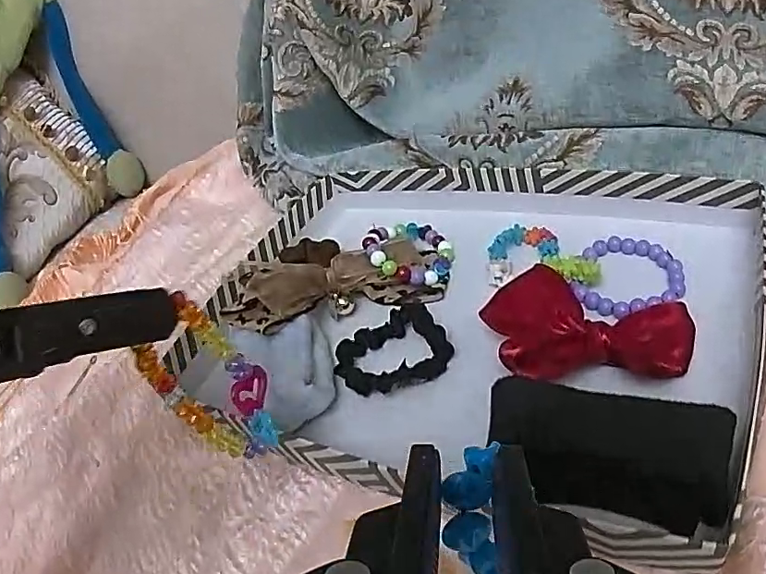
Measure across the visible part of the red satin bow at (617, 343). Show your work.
Physical size ≈ 11.0 cm
Edges: (484, 307), (690, 363)
Apparent size = √((690 − 484)² + (363 − 307)²) = 213 px
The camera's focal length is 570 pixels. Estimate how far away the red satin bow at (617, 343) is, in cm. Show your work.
Depth = focal length × physical size ÷ apparent size = 570 × 11.0 ÷ 213 = 29.4 cm
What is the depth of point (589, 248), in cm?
33.7
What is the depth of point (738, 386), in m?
0.246
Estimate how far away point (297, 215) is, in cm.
42.2
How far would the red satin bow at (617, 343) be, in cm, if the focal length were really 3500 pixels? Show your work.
Depth = focal length × physical size ÷ apparent size = 3500 × 11.0 ÷ 213 = 180.8 cm
